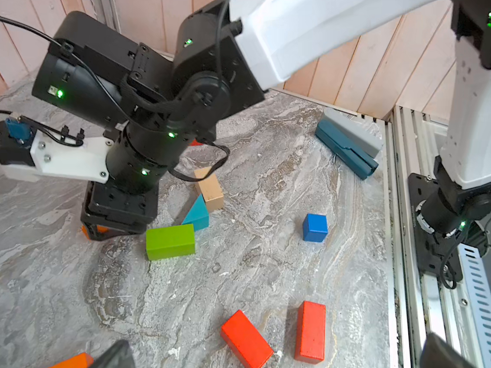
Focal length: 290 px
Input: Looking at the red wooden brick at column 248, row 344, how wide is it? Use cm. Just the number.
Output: 3.4
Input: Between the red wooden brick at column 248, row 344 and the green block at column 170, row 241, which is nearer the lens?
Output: red wooden brick
